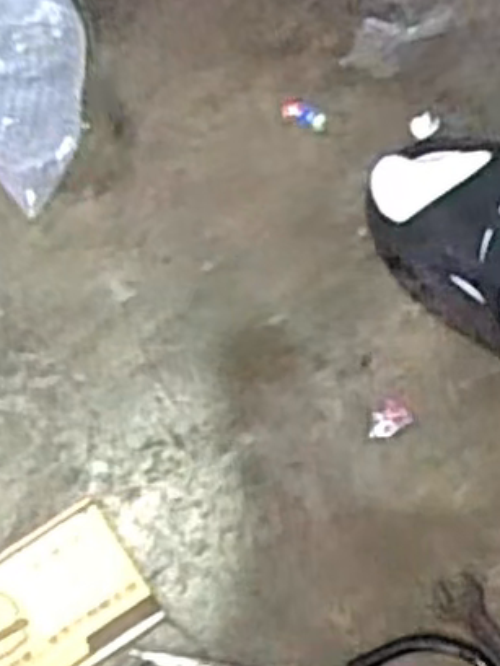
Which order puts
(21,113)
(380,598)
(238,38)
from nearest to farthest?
(380,598), (21,113), (238,38)

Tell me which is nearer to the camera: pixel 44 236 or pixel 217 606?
pixel 217 606

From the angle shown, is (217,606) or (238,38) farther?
(238,38)

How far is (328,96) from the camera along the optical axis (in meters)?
0.795

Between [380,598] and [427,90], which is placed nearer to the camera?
[380,598]

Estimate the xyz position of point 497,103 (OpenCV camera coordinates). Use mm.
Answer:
(173, -157, 780)

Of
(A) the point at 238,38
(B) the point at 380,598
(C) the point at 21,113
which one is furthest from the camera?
(A) the point at 238,38

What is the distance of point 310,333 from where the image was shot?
734 millimetres

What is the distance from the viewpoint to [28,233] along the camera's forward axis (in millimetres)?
769

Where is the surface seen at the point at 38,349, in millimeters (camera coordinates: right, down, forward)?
(-139, 13, 743)

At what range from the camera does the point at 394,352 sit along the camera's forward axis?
0.723m

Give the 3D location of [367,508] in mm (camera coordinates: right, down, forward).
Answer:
(75, 112, 687)

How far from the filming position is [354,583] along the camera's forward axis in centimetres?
66.7

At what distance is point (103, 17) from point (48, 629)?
1.406ft

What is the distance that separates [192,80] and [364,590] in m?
0.377

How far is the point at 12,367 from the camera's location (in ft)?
2.419

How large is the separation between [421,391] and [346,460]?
0.068m

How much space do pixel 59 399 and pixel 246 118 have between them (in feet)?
0.771

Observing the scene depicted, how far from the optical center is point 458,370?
2.361 ft

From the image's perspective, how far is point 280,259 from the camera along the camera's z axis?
0.757 metres

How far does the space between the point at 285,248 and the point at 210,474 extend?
6.55 inches

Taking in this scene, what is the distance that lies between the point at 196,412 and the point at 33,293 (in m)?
0.138

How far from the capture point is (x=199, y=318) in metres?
0.745
